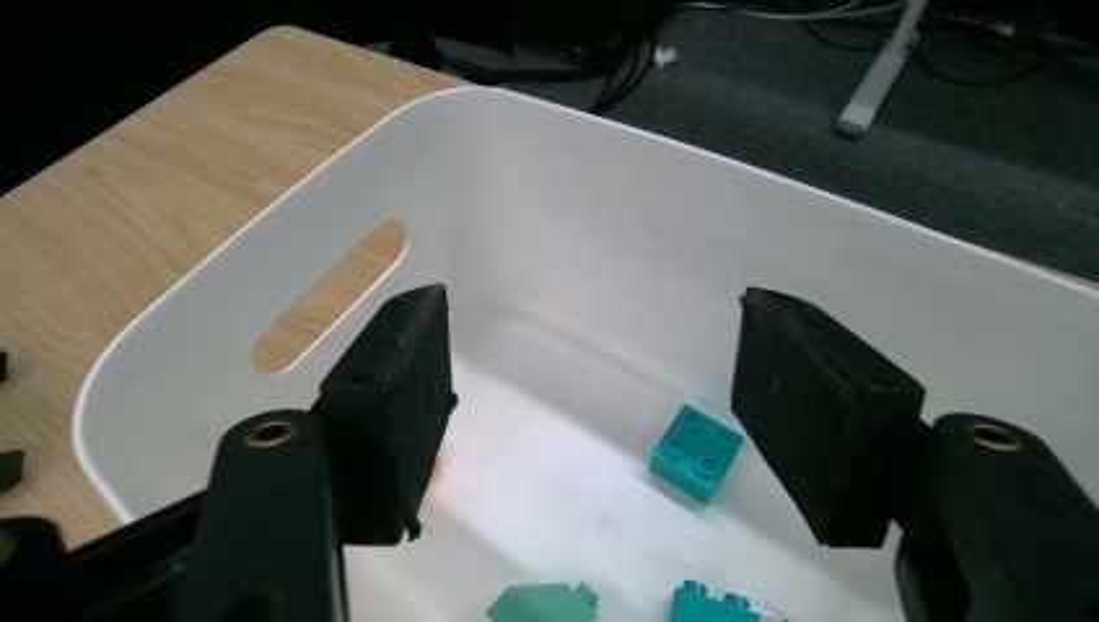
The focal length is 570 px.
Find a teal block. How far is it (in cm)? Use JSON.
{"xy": [695, 449], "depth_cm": 25.5}
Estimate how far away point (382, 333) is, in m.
0.084
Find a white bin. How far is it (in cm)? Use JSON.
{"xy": [597, 234], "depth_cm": 24.5}
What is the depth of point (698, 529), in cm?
25.8
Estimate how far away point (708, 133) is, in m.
1.478
